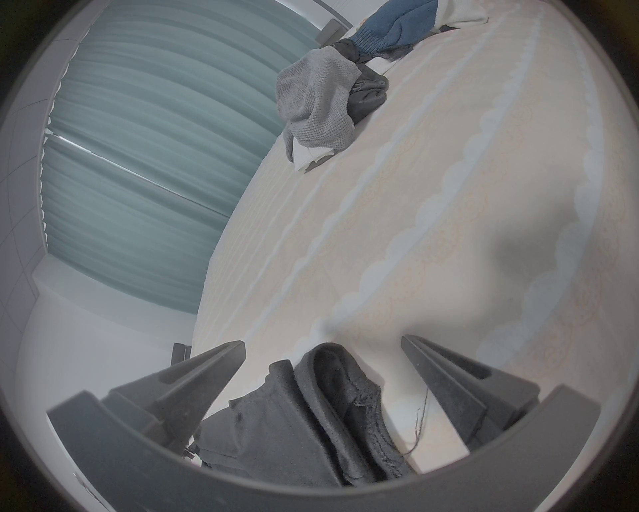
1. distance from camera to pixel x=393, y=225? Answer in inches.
4 inches
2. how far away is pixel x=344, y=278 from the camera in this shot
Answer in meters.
0.13 meters
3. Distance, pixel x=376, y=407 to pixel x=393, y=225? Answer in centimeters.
11 centimeters
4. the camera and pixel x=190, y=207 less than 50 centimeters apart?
no
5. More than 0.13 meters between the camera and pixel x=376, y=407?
no
